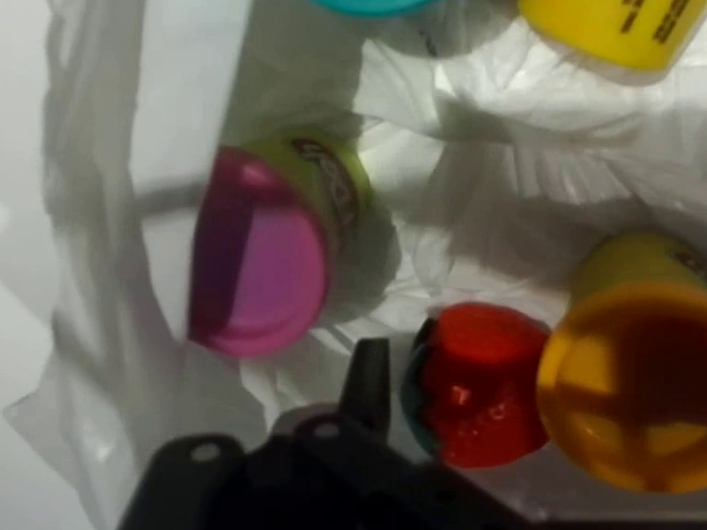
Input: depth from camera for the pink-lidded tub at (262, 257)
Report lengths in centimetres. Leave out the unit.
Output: 15.6
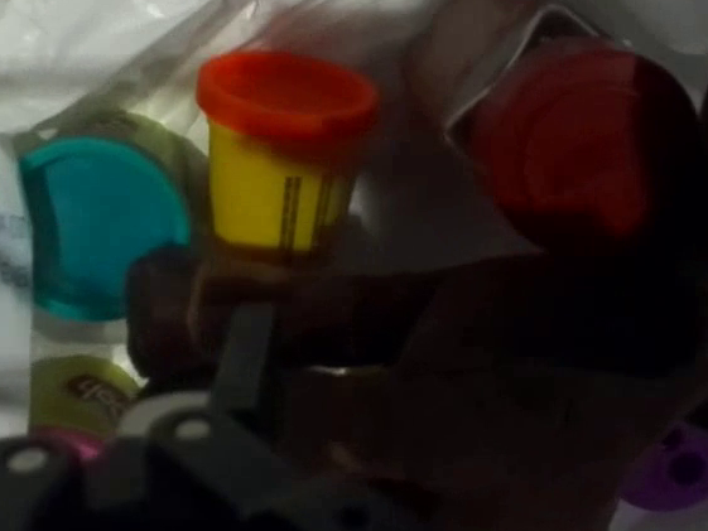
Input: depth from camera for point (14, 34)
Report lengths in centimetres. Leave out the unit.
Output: 21.6
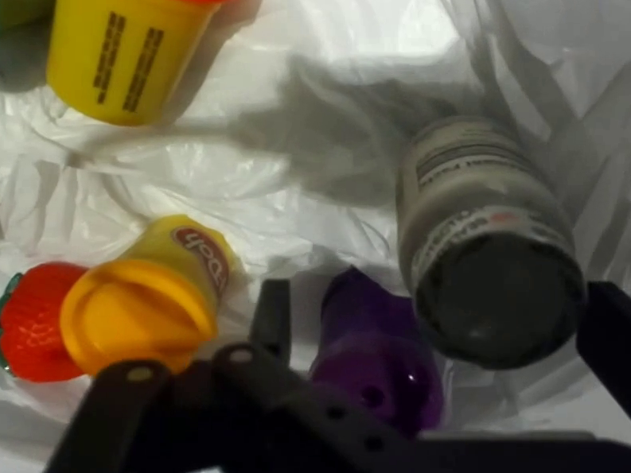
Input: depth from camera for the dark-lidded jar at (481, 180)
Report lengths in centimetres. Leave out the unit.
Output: 14.8
